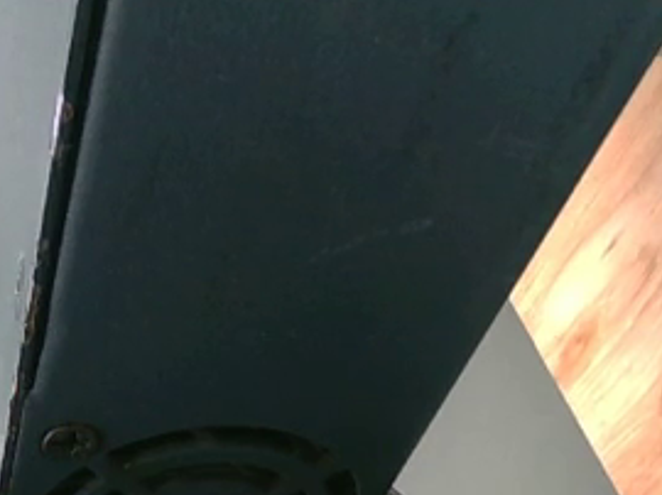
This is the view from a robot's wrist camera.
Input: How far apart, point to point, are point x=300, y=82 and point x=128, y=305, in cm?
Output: Just about 2.3 cm.
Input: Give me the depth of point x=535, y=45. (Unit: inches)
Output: Its depth is about 2.8 in.
